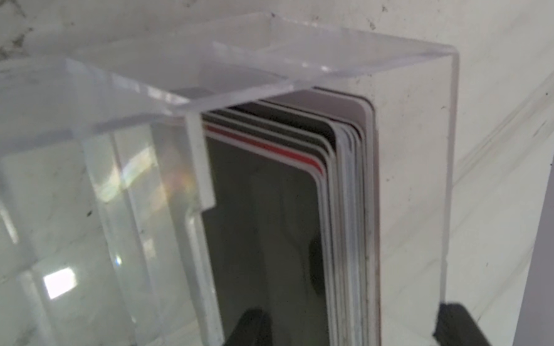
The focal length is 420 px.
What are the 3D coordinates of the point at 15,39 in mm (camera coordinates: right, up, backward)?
(-64, 32, -114)

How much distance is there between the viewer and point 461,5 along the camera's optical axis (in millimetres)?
184

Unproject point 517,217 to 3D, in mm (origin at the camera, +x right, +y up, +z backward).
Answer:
(178, -31, -295)

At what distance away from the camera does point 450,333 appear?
0.087 meters

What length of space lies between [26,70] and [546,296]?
459 millimetres

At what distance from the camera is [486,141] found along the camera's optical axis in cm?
23.9

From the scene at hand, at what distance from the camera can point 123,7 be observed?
12.1 centimetres

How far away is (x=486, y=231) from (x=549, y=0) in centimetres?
14.6

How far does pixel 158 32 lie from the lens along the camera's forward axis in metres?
0.128

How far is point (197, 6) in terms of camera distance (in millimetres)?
130

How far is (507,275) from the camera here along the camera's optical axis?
12.70 inches

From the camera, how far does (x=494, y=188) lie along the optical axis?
0.862 ft

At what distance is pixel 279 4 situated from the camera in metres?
0.141

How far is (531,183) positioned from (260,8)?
0.828 ft

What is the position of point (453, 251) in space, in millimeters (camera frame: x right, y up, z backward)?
(112, -45, -263)
